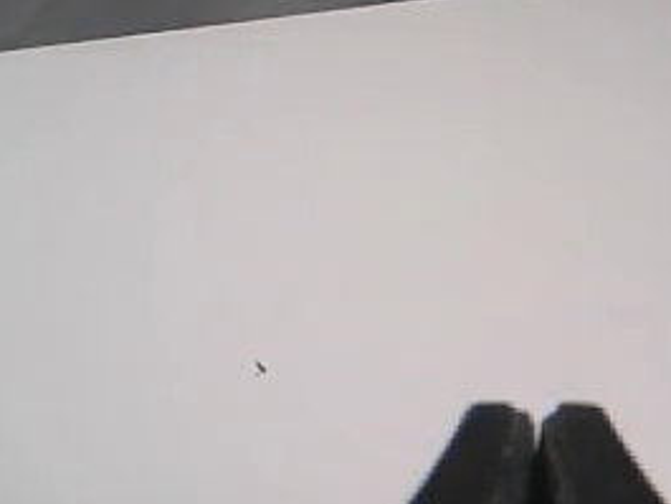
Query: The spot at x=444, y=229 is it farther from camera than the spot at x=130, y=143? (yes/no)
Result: no
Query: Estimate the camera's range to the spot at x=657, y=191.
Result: approximately 494mm
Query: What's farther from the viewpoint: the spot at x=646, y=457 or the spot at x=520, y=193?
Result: the spot at x=520, y=193
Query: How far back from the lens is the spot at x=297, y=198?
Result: approximately 529mm
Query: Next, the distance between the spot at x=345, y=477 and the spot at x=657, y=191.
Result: approximately 190mm
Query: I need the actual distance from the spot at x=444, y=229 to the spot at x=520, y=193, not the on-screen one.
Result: approximately 39mm
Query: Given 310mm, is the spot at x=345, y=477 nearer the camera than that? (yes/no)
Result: no
